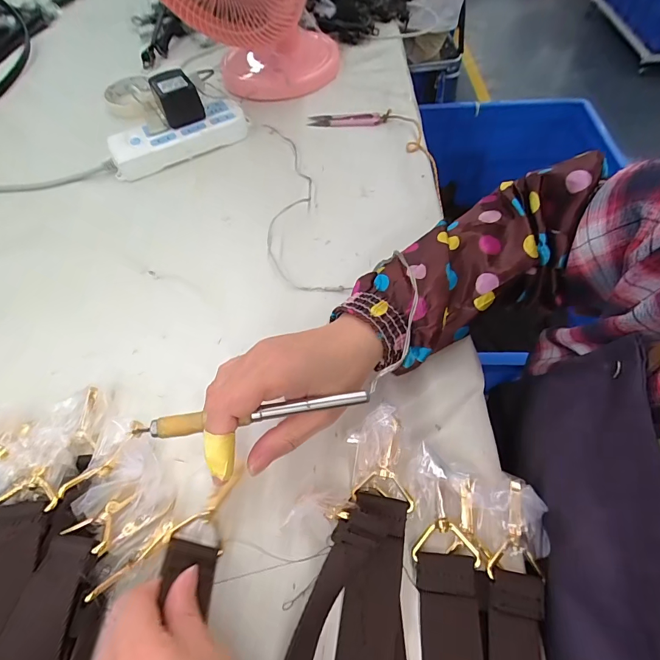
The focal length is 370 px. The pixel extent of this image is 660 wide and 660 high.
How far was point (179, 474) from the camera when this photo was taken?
0.281 metres

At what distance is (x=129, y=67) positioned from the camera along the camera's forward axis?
0.660 metres

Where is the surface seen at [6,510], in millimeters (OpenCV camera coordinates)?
(-209, 116, 239)

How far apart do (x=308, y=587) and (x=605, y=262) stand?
0.298 meters

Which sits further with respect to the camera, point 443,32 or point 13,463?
point 443,32

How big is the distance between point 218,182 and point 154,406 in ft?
0.971

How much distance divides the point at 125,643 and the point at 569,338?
1.058 ft

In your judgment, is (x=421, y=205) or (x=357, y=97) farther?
(x=357, y=97)

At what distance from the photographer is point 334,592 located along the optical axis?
229 millimetres

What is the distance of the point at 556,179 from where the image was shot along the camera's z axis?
277 mm

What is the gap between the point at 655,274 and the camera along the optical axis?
219 millimetres

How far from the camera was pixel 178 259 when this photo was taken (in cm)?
40.8

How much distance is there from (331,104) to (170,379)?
44.6 cm

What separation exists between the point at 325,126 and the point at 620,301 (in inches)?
17.24

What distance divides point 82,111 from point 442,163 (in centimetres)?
99.0

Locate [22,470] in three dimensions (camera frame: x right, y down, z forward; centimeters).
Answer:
(-21.2, 9.7, 25.5)

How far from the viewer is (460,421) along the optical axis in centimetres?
29.6

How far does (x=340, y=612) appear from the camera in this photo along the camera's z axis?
23.0cm

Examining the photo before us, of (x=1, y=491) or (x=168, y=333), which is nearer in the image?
(x=1, y=491)

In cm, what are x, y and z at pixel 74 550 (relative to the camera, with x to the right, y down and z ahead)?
(-15.5, 13.3, 22.4)

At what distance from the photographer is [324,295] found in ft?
1.213

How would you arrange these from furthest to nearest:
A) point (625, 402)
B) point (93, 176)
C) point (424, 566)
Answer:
point (93, 176) → point (424, 566) → point (625, 402)

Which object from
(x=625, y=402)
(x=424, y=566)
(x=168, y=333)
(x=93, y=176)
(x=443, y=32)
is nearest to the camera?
(x=625, y=402)
